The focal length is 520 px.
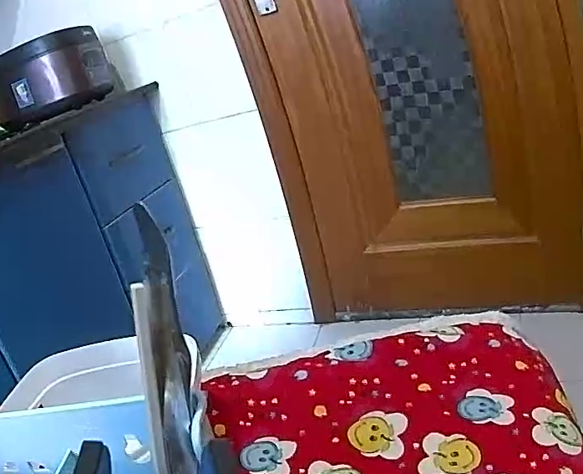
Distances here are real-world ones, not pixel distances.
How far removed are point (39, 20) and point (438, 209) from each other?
1.242m

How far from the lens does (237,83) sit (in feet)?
4.254

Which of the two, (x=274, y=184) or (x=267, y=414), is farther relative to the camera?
(x=274, y=184)

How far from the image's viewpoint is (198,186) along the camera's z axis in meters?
1.442

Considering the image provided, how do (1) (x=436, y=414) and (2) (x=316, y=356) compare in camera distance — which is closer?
(1) (x=436, y=414)

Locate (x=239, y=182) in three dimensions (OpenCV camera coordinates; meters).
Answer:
(-0.140, -0.150, 1.412)

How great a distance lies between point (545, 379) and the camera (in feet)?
1.040

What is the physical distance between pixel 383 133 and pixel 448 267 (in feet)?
1.283

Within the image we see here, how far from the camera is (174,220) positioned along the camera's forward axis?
1387mm

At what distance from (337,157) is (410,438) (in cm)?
106.8

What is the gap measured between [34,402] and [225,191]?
1.154 meters

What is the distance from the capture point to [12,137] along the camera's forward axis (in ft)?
2.769

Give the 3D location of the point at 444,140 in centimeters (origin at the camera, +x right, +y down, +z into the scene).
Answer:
(39.1, -24.6, 123.7)

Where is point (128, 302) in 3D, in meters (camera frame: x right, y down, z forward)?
(-0.377, 0.149, 1.138)

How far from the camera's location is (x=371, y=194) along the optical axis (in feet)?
4.386

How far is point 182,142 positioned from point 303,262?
47.5 centimetres

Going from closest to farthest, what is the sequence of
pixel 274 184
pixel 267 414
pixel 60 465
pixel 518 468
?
1. pixel 60 465
2. pixel 518 468
3. pixel 267 414
4. pixel 274 184

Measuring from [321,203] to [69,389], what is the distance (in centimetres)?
109.6

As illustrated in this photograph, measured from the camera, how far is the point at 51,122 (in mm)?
939

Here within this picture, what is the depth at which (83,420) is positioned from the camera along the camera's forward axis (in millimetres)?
176

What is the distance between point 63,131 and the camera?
0.996 m

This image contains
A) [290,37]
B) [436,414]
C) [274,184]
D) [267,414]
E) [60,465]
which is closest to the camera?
[60,465]

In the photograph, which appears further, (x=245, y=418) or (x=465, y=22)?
(x=465, y=22)
